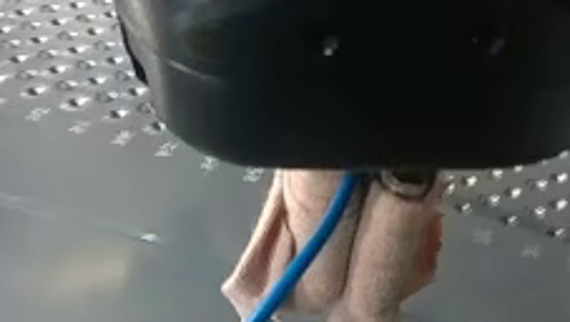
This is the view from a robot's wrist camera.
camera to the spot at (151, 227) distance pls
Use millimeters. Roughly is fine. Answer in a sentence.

The spot at (151, 227) is at a depth of 295 millimetres.

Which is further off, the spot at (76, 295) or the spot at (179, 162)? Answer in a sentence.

When the spot at (76, 295) and the spot at (179, 162) are compared by camera distance, the farther is the spot at (179, 162).

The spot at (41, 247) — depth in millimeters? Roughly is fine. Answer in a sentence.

The range from the camera to the spot at (41, 247) is 281 millimetres.

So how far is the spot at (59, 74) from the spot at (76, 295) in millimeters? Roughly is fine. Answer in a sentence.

The Euclidean distance from the spot at (59, 74) to the spot at (76, 295) measures 140 millimetres.

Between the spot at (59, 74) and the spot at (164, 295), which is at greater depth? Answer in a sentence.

Ranking the spot at (59, 74) and the spot at (164, 295) by depth, the farther comes out as the spot at (59, 74).

